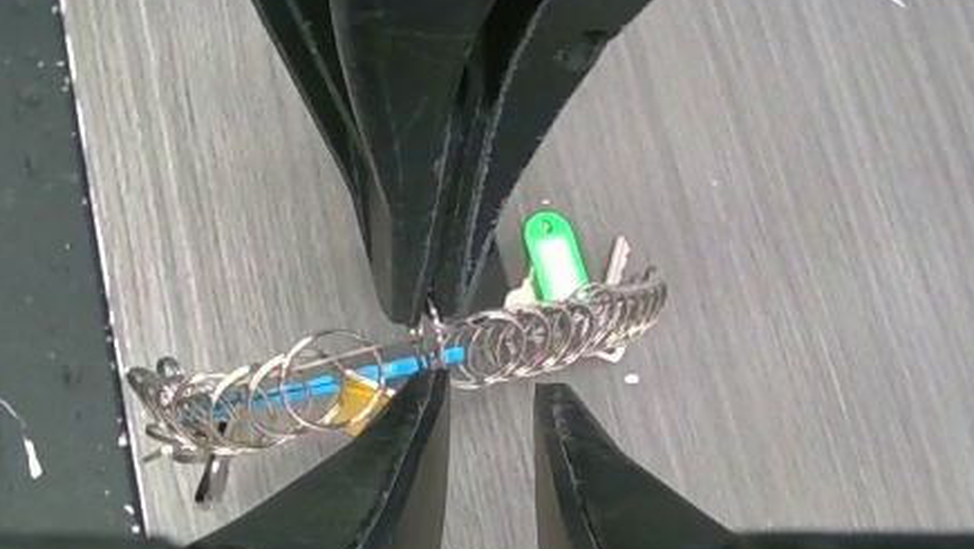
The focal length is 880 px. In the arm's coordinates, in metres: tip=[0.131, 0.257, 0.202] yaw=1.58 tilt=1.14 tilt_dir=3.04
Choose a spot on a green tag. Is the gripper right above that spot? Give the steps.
Green tag: pixel (551, 243)
Where the gripper would land: (379, 465)
Offset right in the picture ~ 0.064 m
Offset up in the picture ~ 0.087 m
Picture right, in the arm's axes = (cos(yaw), sin(yaw)) = (cos(1.58), sin(1.58)) = (-0.009, 1.000)
Picture up, in the arm's axes = (-sin(yaw), cos(yaw)) = (-1.000, -0.009)
Move = offset right * picture right + offset up * picture up = 0.064 * (-0.009, 1.000) + 0.087 * (-1.000, -0.009) = (-0.088, 0.063) m
Goal = tip + move = (0.131, 0.257) + (-0.088, 0.063) = (0.043, 0.320) m
Length of the move = sqrt((-0.088)**2 + 0.063**2) = 0.108 m
Lined up (within 0.02 m)? 0.108 >= 0.02, so no
